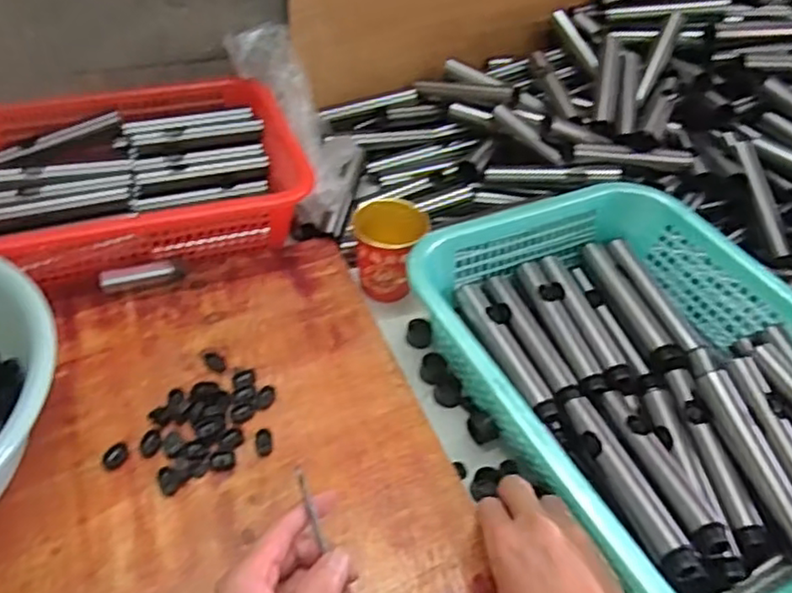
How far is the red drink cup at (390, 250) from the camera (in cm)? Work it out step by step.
Edges: (390, 198), (390, 302)
Real size ≈ 10.2 cm
Size in pixels = 302 - 198 = 104 px
Focal length ≈ 660 px
Depth = focal length × real size / size in pixels = 660 × 10.2 / 104 = 64.7 cm
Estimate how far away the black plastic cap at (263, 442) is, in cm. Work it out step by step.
Edges: (262, 428), (265, 456)
Real size ≈ 2.2 cm
Size in pixels = √((265 - 262)² + (456 - 428)²) = 28 px
Depth = focal length × real size / size in pixels = 660 × 2.2 / 28 = 51.9 cm
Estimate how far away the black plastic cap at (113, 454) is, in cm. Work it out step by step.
Edges: (104, 467), (127, 445)
Real size ≈ 2.4 cm
Size in pixels = √((127 - 104)² + (467 - 445)²) = 32 px
Depth = focal length × real size / size in pixels = 660 × 2.4 / 32 = 49.5 cm
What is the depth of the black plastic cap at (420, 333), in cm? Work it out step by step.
Edges: (419, 318), (419, 349)
Real size ≈ 2.9 cm
Size in pixels = 349 - 318 = 31 px
Depth = focal length × real size / size in pixels = 660 × 2.9 / 31 = 61.7 cm
